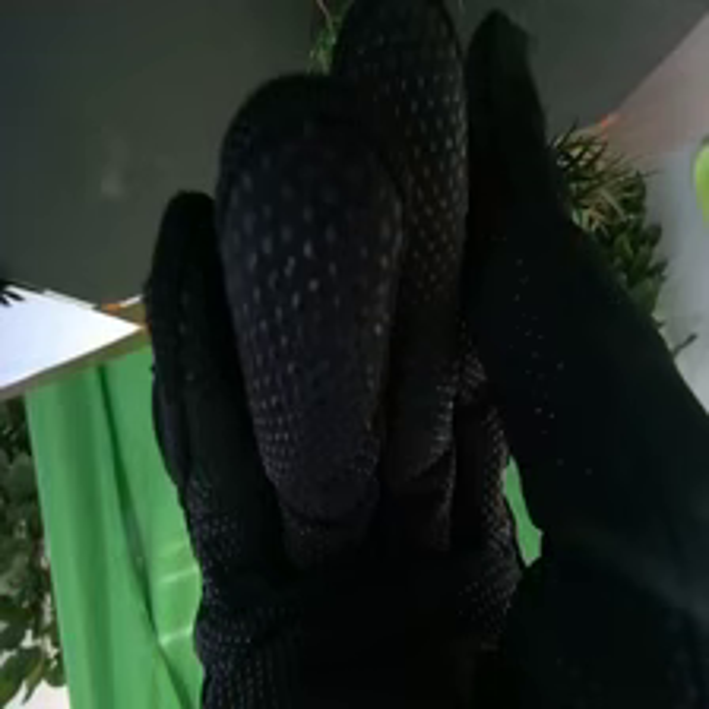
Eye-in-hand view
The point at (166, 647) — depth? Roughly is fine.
1.19m.

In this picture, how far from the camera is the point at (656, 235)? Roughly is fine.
2.38m.

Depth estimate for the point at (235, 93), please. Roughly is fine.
0.16m.

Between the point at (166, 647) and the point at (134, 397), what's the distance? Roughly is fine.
0.49m.

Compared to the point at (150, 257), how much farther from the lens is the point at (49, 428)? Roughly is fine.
0.95m.

